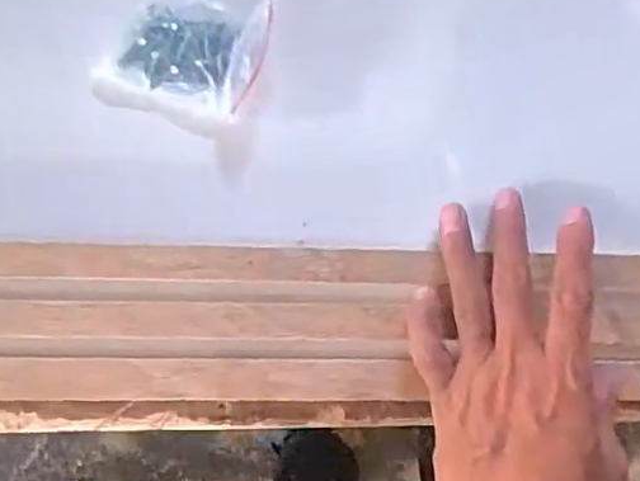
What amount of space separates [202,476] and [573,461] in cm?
92.4

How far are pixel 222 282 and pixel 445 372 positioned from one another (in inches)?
4.69

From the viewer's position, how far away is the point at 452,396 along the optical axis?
35.6 cm

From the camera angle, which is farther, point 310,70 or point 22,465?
point 22,465

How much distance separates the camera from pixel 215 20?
36.0 cm

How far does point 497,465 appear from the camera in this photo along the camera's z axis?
1.079 feet

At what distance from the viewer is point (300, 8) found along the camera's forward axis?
0.382 metres

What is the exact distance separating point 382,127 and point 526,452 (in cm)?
18.1

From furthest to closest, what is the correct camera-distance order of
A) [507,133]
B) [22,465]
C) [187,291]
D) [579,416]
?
1. [22,465]
2. [507,133]
3. [187,291]
4. [579,416]

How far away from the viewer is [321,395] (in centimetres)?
36.9

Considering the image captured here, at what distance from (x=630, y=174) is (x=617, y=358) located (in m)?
0.101

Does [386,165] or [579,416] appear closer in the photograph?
[579,416]

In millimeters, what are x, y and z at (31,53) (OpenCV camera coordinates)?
(-366, -237, 909)

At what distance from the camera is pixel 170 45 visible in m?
0.360

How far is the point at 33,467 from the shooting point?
3.652 feet

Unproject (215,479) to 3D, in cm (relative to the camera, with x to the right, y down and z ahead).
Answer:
(-16.8, 38.2, 115.7)

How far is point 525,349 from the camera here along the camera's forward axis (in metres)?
0.341

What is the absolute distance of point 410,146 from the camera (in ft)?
1.306

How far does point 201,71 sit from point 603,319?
24.8 cm

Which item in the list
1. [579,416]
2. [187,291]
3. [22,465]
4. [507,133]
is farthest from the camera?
[22,465]

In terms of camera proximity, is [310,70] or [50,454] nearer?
[310,70]

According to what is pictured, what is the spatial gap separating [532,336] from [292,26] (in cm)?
19.8

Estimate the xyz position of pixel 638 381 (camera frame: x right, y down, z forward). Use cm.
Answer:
(17.0, 7.5, 39.1)
